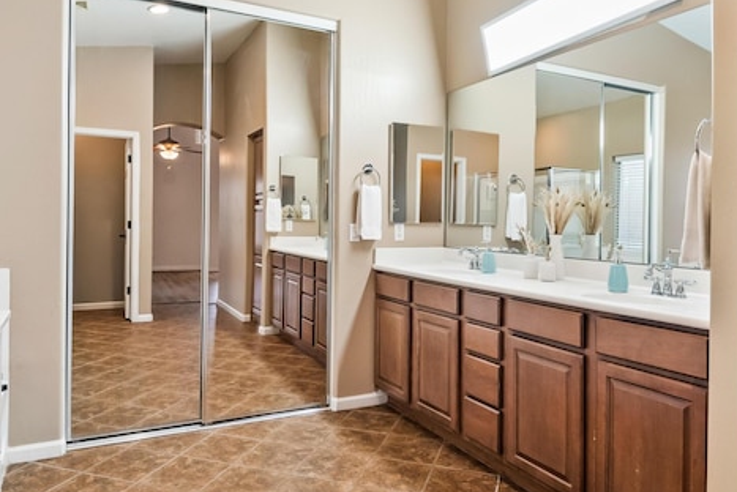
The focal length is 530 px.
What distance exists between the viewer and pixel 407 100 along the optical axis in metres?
3.58

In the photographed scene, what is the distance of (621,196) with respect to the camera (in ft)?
8.50

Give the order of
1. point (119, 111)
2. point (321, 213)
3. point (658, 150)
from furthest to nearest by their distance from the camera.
point (321, 213)
point (119, 111)
point (658, 150)

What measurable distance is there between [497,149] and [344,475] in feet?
6.83

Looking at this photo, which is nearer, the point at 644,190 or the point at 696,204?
the point at 696,204

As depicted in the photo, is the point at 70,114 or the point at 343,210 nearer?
the point at 70,114

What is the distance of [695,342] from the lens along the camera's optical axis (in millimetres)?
1657

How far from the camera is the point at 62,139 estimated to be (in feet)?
8.57

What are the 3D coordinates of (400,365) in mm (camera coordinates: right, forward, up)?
(185, 3233, -712)

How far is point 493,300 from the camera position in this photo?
2.48 m

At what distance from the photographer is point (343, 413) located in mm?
3353

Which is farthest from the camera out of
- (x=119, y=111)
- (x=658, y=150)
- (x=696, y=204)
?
(x=119, y=111)

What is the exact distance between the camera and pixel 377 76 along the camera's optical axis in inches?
136

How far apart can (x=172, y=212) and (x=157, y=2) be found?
117 centimetres

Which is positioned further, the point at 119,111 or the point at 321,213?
the point at 321,213

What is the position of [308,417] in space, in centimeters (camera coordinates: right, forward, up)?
(-37, 328, -104)

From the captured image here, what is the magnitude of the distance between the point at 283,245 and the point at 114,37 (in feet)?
5.13

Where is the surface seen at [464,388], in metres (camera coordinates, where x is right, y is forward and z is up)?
(0.47, 2.69, -0.71)

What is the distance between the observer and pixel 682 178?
2.32 metres

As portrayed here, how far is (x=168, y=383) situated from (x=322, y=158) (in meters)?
1.66

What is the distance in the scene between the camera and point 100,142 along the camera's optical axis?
2.85 meters

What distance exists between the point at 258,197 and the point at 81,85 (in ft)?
3.80

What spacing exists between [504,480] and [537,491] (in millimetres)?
203
